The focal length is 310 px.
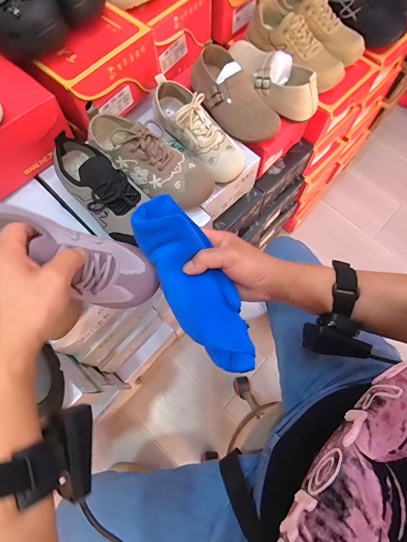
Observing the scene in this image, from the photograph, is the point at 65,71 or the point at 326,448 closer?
the point at 326,448

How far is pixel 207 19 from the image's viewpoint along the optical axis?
0.659 m

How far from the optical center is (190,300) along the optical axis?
35.1 cm

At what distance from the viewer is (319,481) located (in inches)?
9.22

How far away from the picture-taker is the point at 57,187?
536 mm

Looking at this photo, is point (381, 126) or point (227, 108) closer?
point (227, 108)

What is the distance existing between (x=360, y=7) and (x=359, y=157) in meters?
0.653

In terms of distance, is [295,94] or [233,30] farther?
[233,30]

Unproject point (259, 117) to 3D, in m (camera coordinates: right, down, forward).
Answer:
(0.105, -0.287, 0.581)

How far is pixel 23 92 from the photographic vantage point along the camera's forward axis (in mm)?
479

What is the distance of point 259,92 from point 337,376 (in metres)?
0.550

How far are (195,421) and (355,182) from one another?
1.038 m

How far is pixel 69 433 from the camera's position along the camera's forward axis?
0.257 m

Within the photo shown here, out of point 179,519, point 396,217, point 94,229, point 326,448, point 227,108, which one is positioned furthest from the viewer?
point 396,217

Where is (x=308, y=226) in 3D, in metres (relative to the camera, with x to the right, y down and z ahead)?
(0.389, -0.164, 1.155)

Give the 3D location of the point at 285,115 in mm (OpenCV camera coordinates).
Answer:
(169, -319, 640)

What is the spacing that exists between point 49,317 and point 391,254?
3.963 feet

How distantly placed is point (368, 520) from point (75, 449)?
21.7 cm

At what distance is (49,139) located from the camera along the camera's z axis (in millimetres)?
506

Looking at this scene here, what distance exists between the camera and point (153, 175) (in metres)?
0.496

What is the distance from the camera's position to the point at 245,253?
13.43 inches

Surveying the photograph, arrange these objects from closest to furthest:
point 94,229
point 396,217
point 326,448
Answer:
point 326,448 < point 94,229 < point 396,217

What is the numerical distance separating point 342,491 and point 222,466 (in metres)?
0.300
